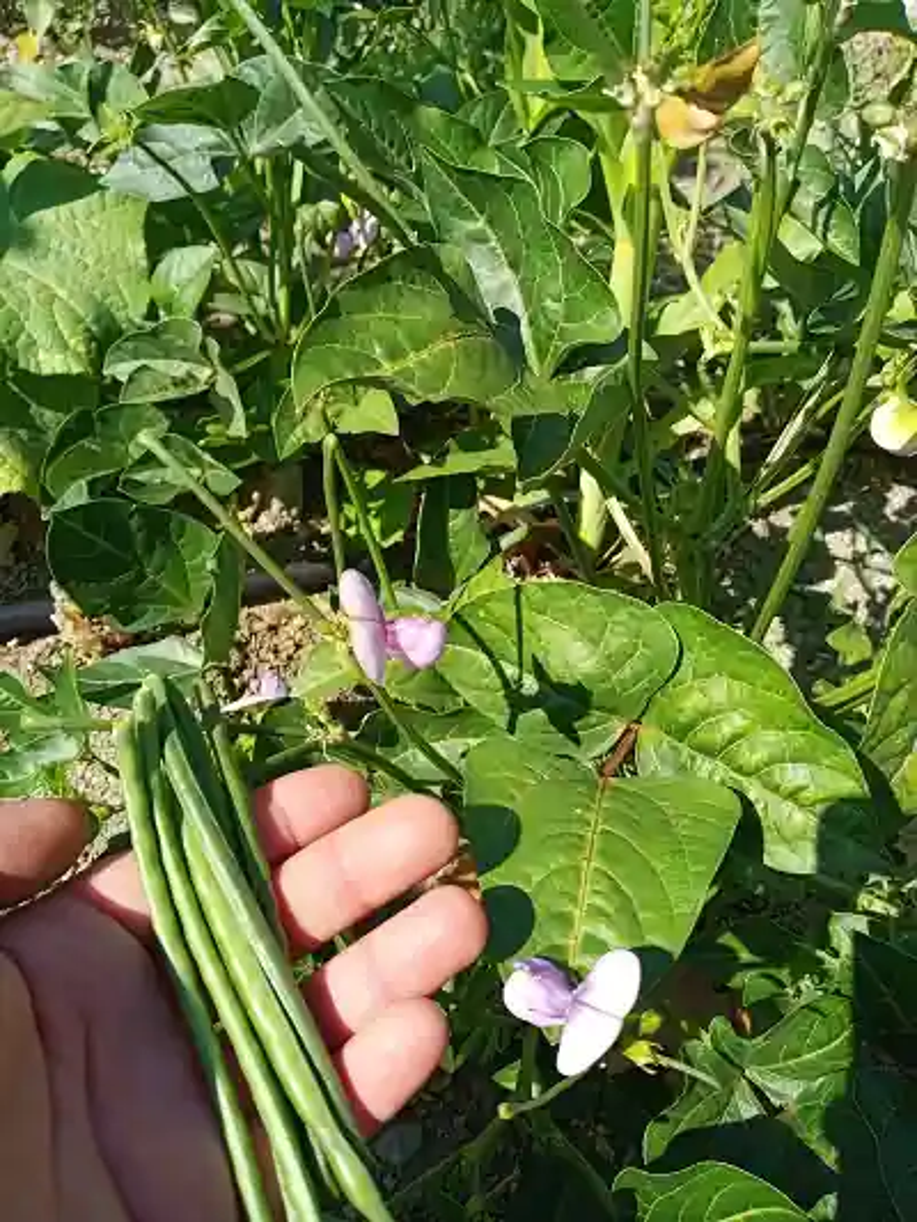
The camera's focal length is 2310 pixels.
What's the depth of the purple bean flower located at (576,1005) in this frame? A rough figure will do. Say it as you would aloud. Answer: sixty-one centimetres
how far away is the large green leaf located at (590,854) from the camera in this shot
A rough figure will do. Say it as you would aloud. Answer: sixty-four centimetres
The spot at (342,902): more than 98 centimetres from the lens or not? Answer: no
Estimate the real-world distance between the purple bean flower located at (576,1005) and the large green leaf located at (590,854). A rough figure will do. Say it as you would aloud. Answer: five centimetres
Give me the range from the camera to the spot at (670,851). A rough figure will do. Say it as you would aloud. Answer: sixty-four centimetres
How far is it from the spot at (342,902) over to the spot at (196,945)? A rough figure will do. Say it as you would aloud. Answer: six centimetres
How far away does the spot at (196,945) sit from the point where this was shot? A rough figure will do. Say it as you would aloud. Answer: sixty-three centimetres
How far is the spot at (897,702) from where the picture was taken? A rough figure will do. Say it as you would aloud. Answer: sixty-eight centimetres
